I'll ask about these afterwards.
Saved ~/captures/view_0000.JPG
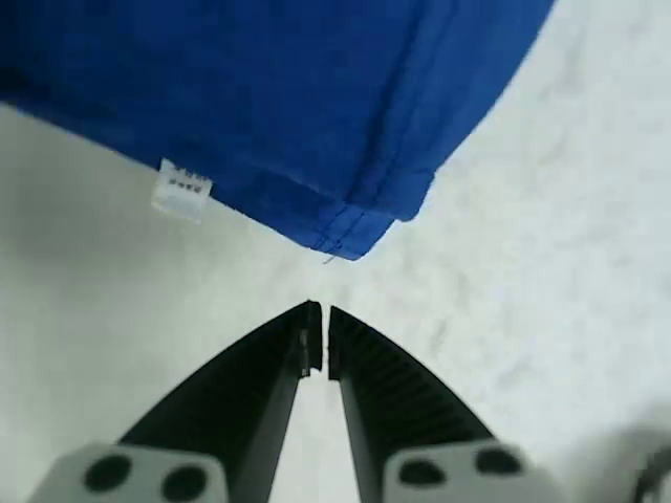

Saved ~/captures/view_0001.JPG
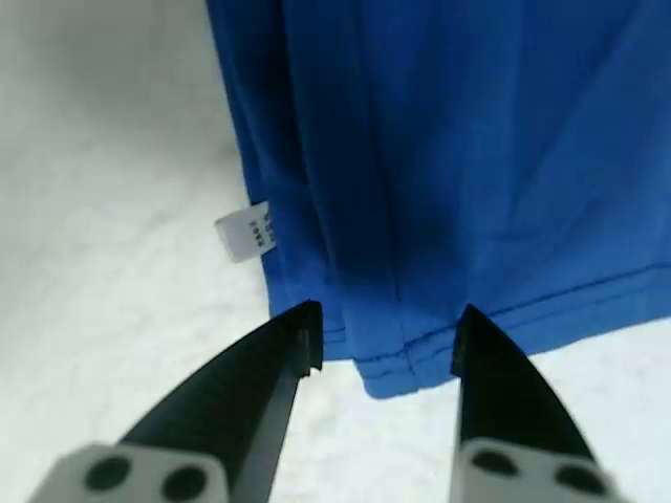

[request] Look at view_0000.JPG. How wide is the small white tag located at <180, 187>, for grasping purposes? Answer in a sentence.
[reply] Side to side, the width of the small white tag located at <180, 187> is about 0.6 in.
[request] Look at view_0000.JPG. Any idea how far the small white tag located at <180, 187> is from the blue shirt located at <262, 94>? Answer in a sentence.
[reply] Measured in 3D, the distance from the small white tag located at <180, 187> to the blue shirt located at <262, 94> is 1.6 in.
